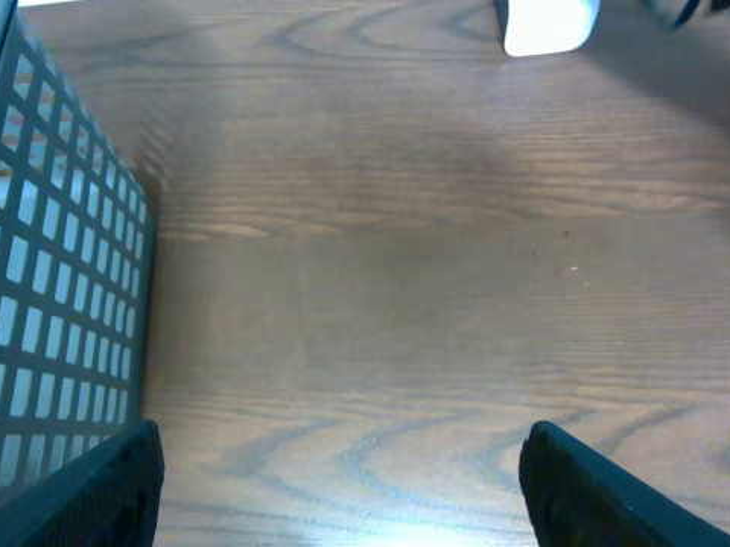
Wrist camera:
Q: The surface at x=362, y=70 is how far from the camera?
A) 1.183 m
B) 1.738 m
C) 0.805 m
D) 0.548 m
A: D)
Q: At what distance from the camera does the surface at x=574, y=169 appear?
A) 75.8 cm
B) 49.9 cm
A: B)
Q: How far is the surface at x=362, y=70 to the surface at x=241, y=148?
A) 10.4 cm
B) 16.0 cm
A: B)
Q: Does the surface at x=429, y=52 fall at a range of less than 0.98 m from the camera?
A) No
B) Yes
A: B)
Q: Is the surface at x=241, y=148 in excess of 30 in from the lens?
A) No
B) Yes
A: A)
